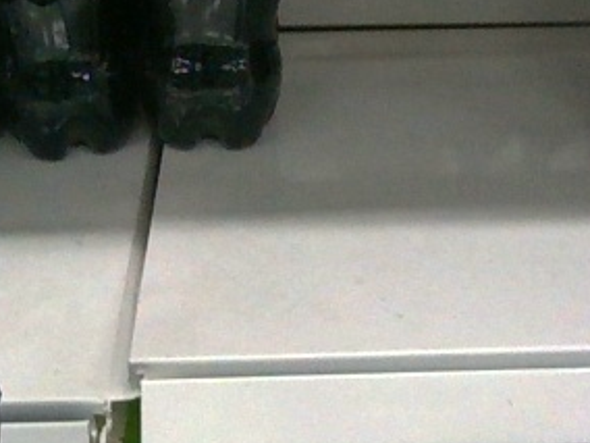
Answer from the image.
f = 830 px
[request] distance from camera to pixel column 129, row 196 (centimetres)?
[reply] Roughly 42.6 centimetres
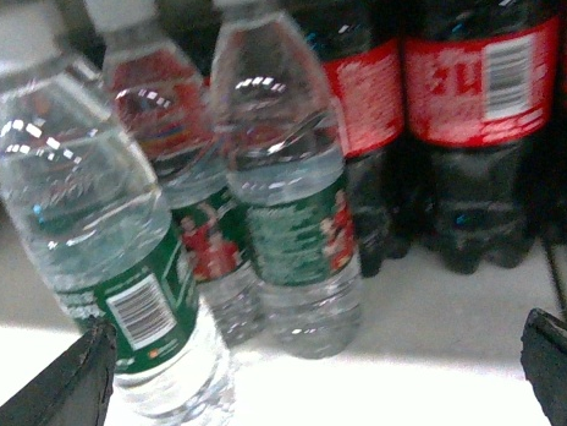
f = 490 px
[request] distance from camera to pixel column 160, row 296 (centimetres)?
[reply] Roughly 21.7 centimetres
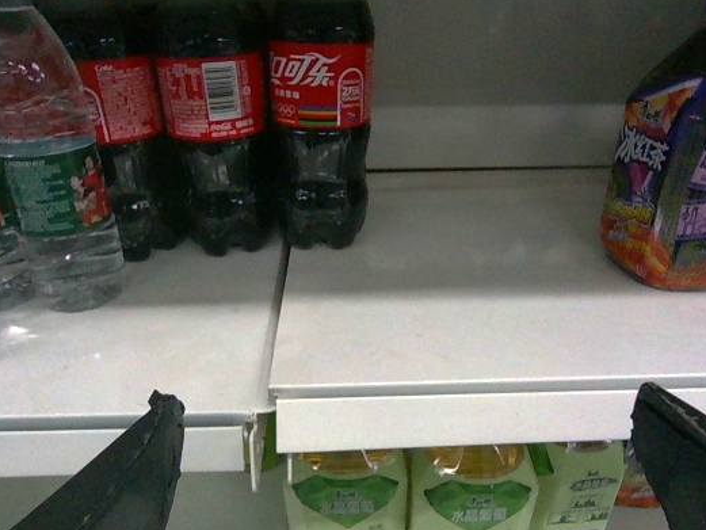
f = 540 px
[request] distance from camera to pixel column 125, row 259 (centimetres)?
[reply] Roughly 44.6 centimetres
